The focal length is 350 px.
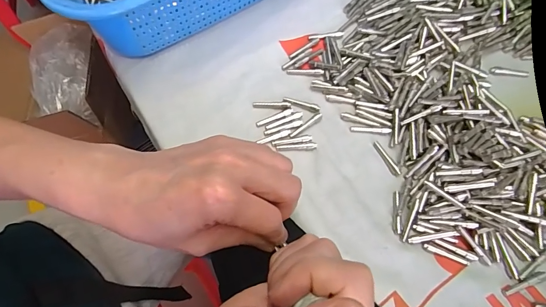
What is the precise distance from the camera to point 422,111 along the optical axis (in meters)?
0.250

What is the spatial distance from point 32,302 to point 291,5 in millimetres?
317

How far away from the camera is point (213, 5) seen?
0.280m

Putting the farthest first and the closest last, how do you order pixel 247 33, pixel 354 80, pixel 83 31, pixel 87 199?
1. pixel 83 31
2. pixel 247 33
3. pixel 354 80
4. pixel 87 199

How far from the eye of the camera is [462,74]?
269 mm

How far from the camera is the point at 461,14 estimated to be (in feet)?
0.938

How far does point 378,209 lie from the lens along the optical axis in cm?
23.6

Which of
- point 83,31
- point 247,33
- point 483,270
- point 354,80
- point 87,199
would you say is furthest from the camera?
point 83,31

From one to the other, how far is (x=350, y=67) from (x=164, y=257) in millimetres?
382

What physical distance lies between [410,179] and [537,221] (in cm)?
7.8

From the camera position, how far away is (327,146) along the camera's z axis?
0.254 meters

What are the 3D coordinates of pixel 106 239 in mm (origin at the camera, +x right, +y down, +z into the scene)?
(-207, 106, 430)

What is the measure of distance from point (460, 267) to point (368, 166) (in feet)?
0.280

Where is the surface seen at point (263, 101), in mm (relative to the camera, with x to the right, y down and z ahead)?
(-7, -41, 271)

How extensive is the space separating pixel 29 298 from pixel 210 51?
0.238 metres

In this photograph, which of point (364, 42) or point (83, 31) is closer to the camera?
point (364, 42)

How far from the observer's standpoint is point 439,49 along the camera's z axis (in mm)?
277

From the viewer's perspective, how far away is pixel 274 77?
0.282 m

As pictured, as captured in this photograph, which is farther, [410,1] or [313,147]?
[410,1]

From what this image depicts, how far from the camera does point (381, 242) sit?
0.745ft

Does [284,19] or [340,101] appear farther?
[284,19]

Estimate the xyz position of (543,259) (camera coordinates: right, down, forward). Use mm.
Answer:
(170, 66, 217)

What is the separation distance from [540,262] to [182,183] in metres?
0.223
